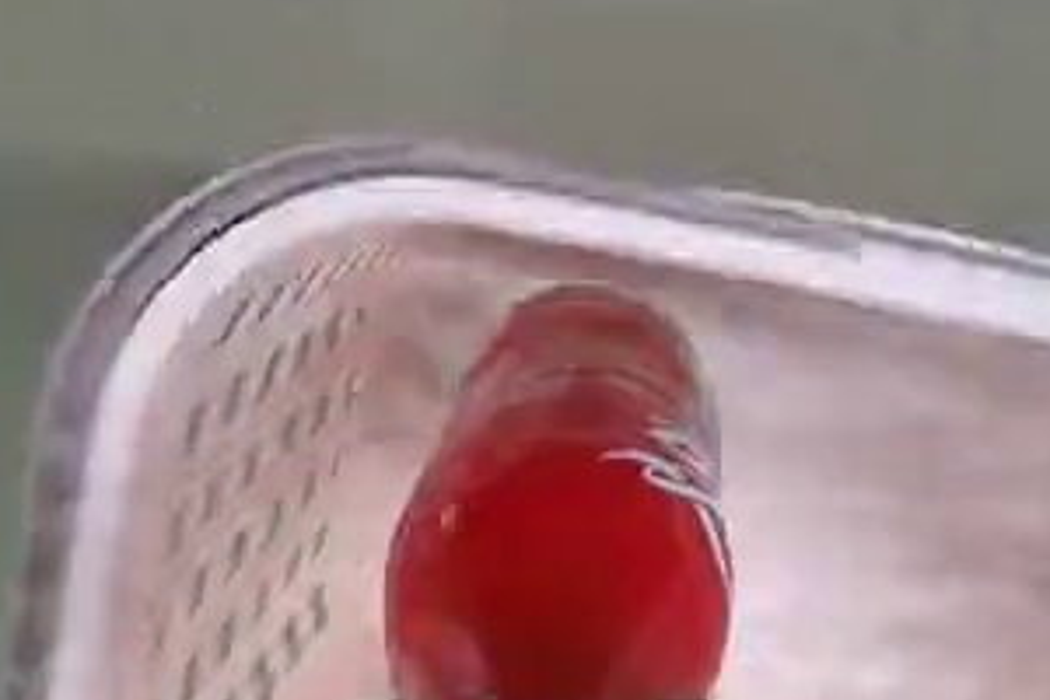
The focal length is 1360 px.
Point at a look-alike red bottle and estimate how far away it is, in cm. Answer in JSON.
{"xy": [558, 586], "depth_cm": 16.6}
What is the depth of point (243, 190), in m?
0.231
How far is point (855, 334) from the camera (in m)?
0.401
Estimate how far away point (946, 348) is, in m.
0.401
